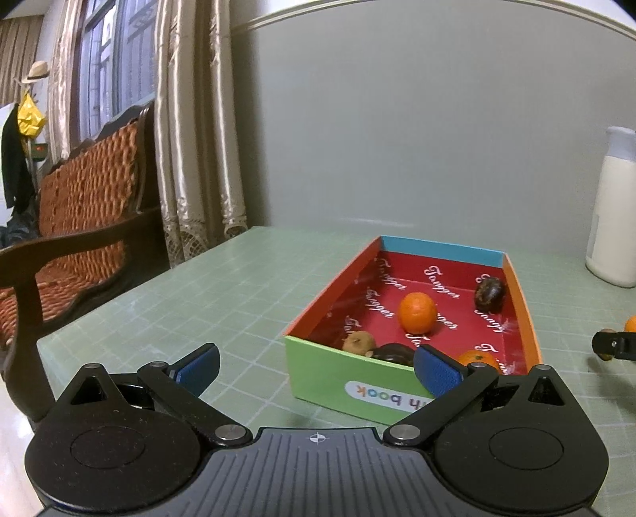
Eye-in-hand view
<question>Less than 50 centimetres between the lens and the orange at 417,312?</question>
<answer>yes</answer>
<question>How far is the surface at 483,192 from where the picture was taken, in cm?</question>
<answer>49.2 centimetres</answer>
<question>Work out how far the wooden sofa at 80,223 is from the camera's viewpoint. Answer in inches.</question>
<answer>34.5 inches</answer>
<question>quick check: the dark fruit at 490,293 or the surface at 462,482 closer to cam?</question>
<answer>the surface at 462,482</answer>
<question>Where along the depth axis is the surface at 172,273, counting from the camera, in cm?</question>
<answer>43.4 centimetres</answer>
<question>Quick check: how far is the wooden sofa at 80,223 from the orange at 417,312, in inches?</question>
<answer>48.0 inches</answer>
